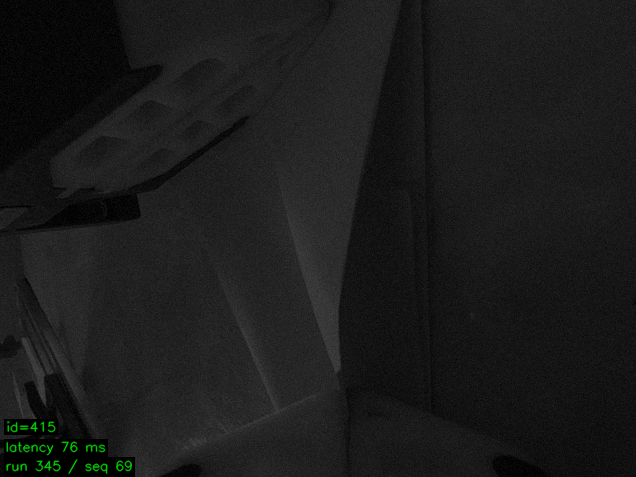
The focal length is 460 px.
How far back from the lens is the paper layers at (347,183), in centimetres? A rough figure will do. 9 cm
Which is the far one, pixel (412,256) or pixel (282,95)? pixel (282,95)
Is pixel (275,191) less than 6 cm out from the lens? no
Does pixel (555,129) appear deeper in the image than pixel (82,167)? no
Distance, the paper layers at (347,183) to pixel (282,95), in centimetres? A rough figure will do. 3 cm
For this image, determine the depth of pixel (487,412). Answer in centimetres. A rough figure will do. 7 cm
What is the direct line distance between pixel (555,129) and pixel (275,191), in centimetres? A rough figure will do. 7 cm
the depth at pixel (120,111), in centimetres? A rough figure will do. 7 cm
